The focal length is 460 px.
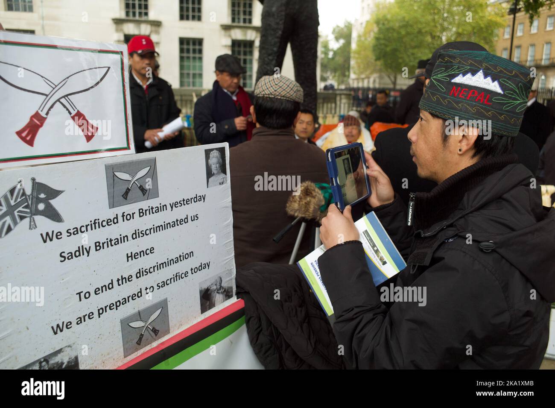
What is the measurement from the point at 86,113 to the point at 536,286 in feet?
4.97

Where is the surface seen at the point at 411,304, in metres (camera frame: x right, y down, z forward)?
(0.40, 0.30, 1.38)

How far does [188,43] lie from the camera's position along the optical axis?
27.0 metres

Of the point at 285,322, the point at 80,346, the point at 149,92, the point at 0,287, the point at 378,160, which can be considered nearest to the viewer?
the point at 0,287

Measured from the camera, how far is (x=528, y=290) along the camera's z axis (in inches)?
51.0

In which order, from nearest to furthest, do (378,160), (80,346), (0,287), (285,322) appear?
(0,287)
(80,346)
(285,322)
(378,160)

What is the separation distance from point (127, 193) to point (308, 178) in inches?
63.8

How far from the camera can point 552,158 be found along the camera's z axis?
4.75 metres

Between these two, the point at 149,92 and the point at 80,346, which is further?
the point at 149,92

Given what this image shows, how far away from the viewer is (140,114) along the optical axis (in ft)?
15.2

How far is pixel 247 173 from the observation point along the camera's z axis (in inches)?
108

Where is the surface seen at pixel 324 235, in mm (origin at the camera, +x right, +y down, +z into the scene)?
(171, 114, 1684)

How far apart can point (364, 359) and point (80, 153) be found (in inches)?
45.1

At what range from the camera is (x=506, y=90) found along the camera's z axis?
146cm

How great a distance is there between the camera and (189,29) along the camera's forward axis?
26.3m

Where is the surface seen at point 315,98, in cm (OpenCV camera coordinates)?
(50, -139, 611)

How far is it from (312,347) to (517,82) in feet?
3.79

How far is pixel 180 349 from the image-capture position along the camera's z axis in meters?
1.60

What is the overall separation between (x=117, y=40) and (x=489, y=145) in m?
26.0

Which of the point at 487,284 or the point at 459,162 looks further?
the point at 459,162

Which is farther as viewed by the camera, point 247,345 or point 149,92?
point 149,92

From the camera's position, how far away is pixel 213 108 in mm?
4844

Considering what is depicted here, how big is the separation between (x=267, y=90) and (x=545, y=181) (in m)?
3.53
